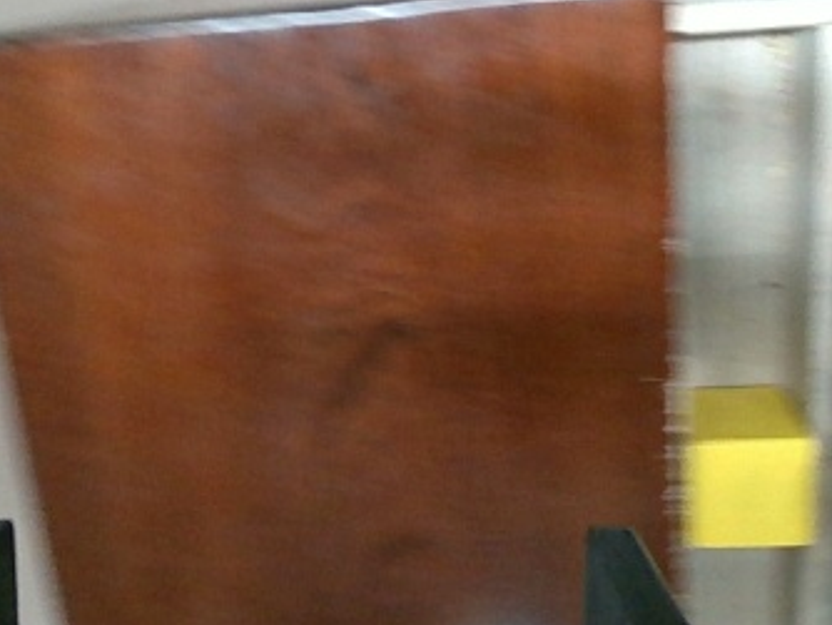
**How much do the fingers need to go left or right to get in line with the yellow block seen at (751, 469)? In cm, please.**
16.3cm to the right

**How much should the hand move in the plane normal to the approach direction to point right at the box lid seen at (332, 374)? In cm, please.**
0.2cm to the left, 2.5cm down

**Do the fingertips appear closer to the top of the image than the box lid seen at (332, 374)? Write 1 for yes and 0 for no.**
0

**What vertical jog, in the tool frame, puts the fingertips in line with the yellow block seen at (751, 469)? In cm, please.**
7.0cm down

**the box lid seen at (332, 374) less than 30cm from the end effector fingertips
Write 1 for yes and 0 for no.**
1

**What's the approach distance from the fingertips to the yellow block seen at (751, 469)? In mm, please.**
210mm

